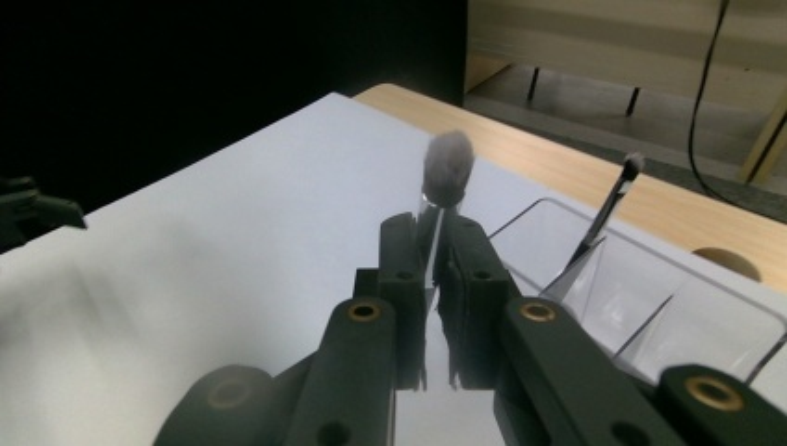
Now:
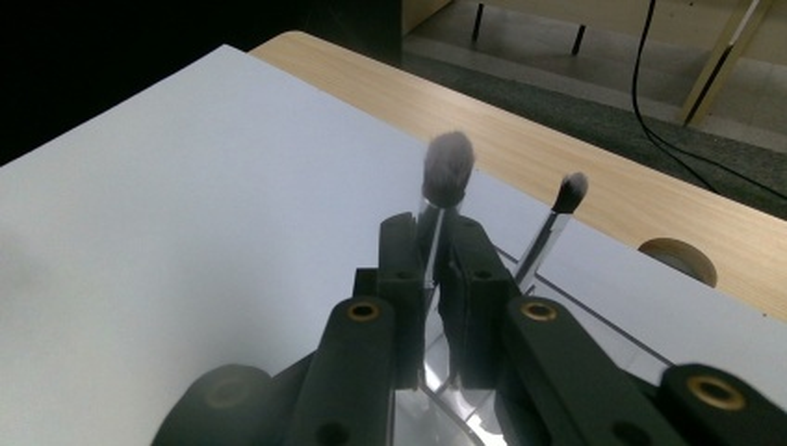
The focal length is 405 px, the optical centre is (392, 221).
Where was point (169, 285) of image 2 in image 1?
[305, 260]
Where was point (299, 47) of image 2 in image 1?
[392, 96]
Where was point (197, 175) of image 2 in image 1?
[320, 185]
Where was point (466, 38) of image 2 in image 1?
[522, 98]
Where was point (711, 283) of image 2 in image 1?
[758, 285]
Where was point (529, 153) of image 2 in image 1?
[592, 180]
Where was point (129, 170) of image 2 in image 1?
[265, 180]
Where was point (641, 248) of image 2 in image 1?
[693, 252]
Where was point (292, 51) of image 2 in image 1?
[386, 98]
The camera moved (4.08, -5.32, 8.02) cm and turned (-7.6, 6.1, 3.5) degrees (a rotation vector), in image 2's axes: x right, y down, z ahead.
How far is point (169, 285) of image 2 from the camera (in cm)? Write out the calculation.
Same point in image 1: (305, 260)
Lens distortion: small
Corrected for the turn = (305, 260) rotated by (7.6, -6.1, -3.5) degrees = (260, 213)
Disparity in x = 260 - 169 = 91 px
Pixels from centre = 260 - 392 = -132 px
Depth = (focal length * move right - pixels from centre * move ahead) / disparity = (405 * 4.08 - (-132) * 8.02) / 91 = (1652.4 - (-1058.64)) / 91 = 2711.04 / 91 = 29.8 cm
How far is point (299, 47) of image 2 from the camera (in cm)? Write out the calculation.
Same point in image 1: (392, 96)
Lens distortion: small
Corrected for the turn = (392, 96) rotated by (7.6, -6.1, -3.5) degrees = (338, 35)
Disparity in x = 338 - 299 = 39 px
Pixels from centre = 338 - 392 = -54 px
Depth = (focal length * move right - pixels from centre * move ahead) / disparity = (405 * 4.08 - (-54) * 8.02) / 39 = (1652.4 - (-433.08)) / 39 = 2085.48 / 39 = 53.5 cm
